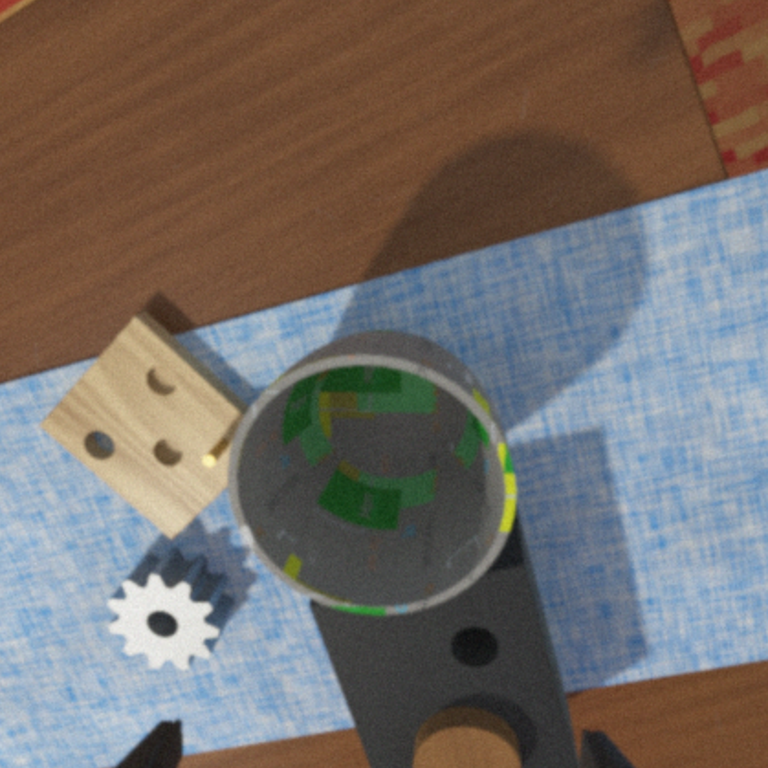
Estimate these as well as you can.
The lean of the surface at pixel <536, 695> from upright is 90 degrees.
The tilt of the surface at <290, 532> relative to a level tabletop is 85 degrees.
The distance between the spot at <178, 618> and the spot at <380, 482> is 0.110 m.
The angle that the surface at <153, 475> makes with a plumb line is 90 degrees.
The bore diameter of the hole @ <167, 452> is 0.013 m.
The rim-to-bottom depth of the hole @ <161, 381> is 0.004 m.
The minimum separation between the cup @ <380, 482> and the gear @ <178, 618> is 0.074 m.
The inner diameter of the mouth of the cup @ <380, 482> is 0.086 m.
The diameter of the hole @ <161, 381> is 0.013 m.
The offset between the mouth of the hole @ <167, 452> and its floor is 0.006 m.
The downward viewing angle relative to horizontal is 69 degrees.
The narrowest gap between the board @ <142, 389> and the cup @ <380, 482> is 0.014 m.
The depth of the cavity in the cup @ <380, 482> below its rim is 0.069 m.
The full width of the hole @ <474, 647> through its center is 0.019 m.
